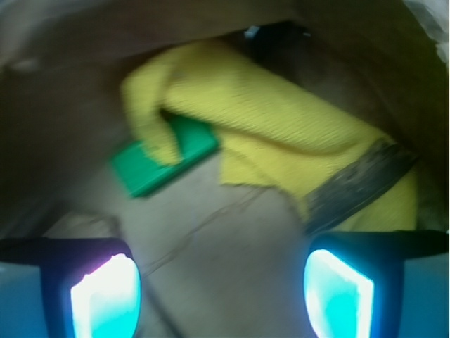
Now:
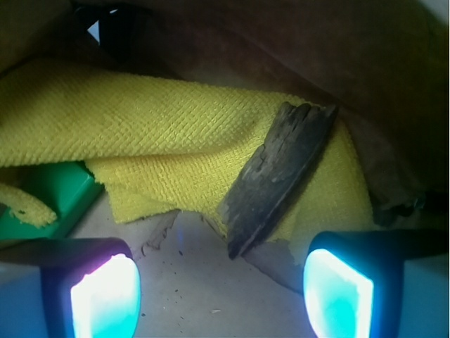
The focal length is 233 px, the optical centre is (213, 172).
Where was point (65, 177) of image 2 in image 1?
[194, 134]
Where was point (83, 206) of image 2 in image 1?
[195, 160]
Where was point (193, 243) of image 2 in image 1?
[271, 215]
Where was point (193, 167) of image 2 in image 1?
[296, 160]
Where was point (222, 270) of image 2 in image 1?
[287, 241]
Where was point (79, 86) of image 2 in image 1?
[247, 74]
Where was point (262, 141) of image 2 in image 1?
[355, 159]
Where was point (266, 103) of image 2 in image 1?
[369, 133]
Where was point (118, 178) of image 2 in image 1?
[242, 150]
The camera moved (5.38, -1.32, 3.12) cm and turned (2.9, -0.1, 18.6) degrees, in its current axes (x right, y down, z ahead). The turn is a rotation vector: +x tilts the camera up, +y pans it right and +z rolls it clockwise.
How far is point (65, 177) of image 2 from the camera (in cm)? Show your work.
Match in image 1: (194, 134)
Lens distortion: too large to triangulate
Depth ≈ 10.6 cm
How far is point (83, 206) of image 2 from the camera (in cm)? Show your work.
Match in image 1: (195, 160)
Lens distortion: small
Without the rotation = (195, 160) rotated by (-2.9, 0.1, -18.6) degrees = (194, 178)
Parallax in x = 194 - 83 = 111 px
Pixels from centre = 194 - 213 = -19 px
Depth = (focal length × move right - pixels from centre × move ahead) / parallax = (233 × 5.38 - (-19) × 3.12) / 111 = (1253.54 - (-59.28)) / 111 = 1312.82 / 111 = 11.8 cm
